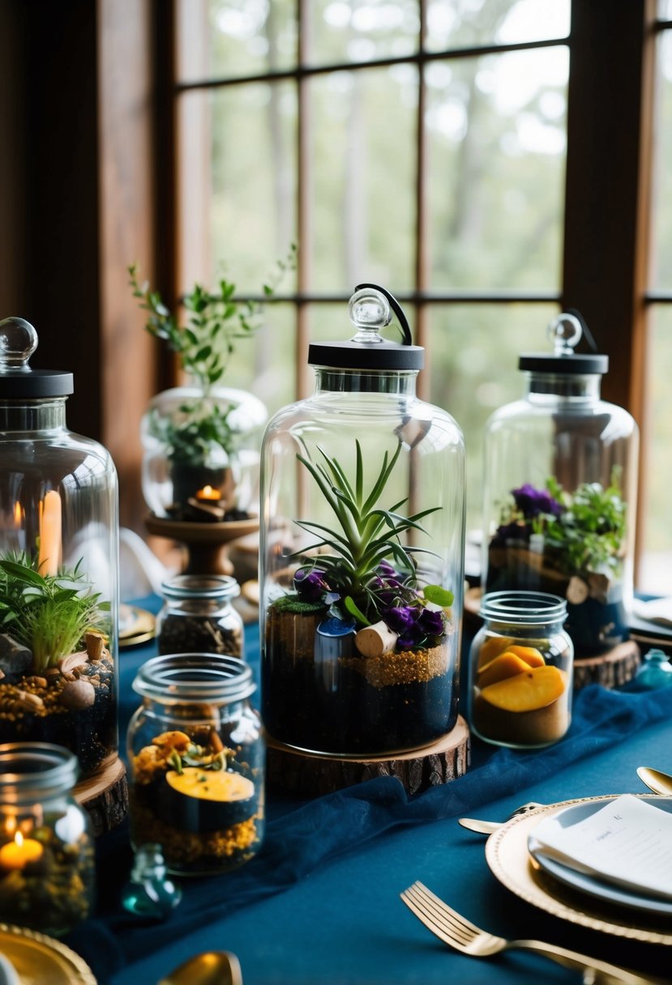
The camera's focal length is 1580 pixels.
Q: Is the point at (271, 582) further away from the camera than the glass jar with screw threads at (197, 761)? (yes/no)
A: Yes
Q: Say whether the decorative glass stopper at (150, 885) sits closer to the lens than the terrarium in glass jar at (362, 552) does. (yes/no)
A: Yes
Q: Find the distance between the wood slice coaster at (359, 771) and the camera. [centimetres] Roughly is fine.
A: About 109 cm from the camera.
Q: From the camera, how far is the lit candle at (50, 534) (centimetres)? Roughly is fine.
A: Its depth is about 112 cm.
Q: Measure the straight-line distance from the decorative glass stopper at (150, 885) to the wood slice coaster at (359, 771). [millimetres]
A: Just about 209 mm.
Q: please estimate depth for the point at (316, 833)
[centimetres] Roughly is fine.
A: The depth is 103 cm.
